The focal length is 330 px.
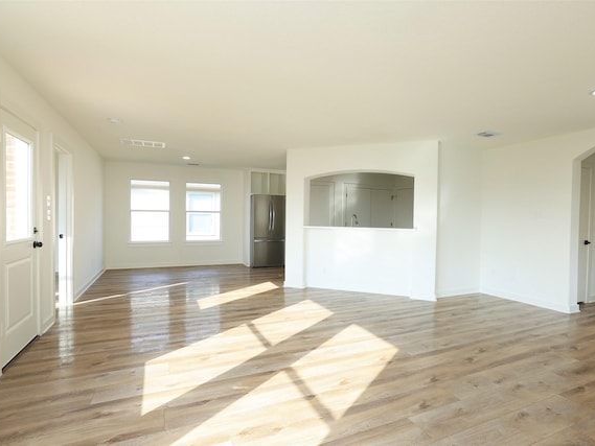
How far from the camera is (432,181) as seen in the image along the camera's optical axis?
5170 millimetres

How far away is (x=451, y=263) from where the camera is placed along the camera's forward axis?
547 centimetres

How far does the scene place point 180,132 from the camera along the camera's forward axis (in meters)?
4.88

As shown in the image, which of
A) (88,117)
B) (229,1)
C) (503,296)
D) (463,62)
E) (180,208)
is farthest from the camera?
(180,208)

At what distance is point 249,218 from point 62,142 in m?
4.79

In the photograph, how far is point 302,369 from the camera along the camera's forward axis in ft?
9.23

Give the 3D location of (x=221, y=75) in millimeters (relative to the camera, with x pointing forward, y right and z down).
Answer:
(2850, -656, -1268)

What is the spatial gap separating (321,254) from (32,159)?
13.9 feet

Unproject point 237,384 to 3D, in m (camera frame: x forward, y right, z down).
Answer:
(2.55, -0.46, 1.25)

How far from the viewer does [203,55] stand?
249 centimetres

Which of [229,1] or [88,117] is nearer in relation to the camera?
[229,1]

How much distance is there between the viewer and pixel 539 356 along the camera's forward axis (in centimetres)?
310

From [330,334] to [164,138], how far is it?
13.0 ft

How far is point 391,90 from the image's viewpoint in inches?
122

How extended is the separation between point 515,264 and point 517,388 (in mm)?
3331

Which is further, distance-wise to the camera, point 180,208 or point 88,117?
point 180,208

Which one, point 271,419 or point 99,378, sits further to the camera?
point 99,378

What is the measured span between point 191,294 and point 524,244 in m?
5.39

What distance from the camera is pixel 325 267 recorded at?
596 centimetres

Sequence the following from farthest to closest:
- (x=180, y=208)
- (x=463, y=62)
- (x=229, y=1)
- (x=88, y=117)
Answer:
1. (x=180, y=208)
2. (x=88, y=117)
3. (x=463, y=62)
4. (x=229, y=1)

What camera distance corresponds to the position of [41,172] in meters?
3.46

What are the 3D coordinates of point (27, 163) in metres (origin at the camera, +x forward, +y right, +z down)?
(3.23, -2.60, -0.57)

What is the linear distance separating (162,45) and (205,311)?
325 cm
